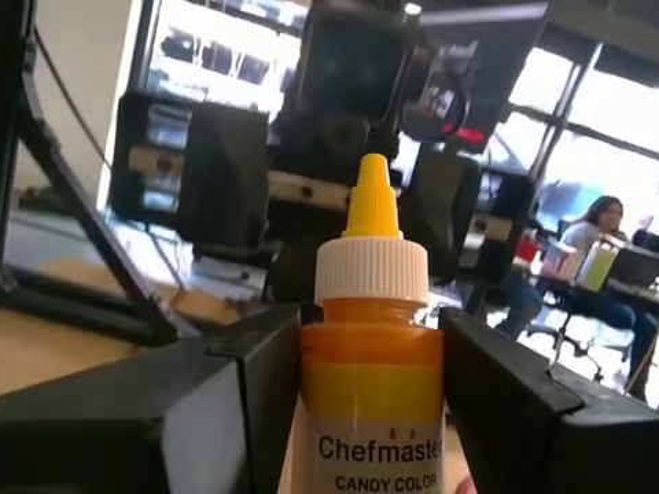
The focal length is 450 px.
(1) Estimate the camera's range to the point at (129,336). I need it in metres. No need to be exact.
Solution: 0.52m
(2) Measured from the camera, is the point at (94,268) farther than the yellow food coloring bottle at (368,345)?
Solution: yes
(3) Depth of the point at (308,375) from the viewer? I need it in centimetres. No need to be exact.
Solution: 9cm
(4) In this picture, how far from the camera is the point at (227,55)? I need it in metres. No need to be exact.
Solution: 3.06m
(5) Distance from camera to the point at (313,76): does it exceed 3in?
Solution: yes
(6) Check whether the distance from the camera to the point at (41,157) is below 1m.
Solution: yes
